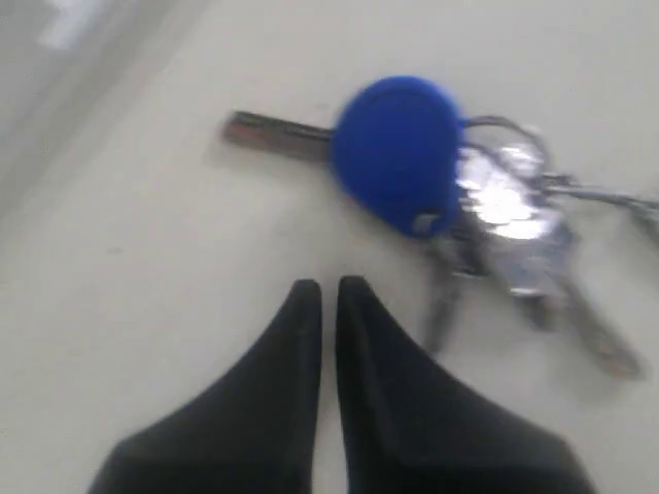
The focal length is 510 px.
(1) the depth at the keys located at (505, 221)?
[A] 8.4 cm
[B] 17.1 cm
[C] 12.0 cm
Solution: [C] 12.0 cm
(2) How far from the camera would you say the round blue tag located at (396, 155) is?
[A] 3.5 cm
[B] 6.5 cm
[C] 1.9 cm
[D] 12.1 cm
Solution: [D] 12.1 cm
(3) What's the depth of the point at (41, 412) in this frame?
[A] 13.3 cm
[B] 2.9 cm
[C] 6.2 cm
Solution: [A] 13.3 cm
(4) how far away is the point at (377, 227) from the camera in this shot
[A] 17.9 cm
[B] 6.5 cm
[C] 12.7 cm
[D] 9.1 cm
Solution: [C] 12.7 cm
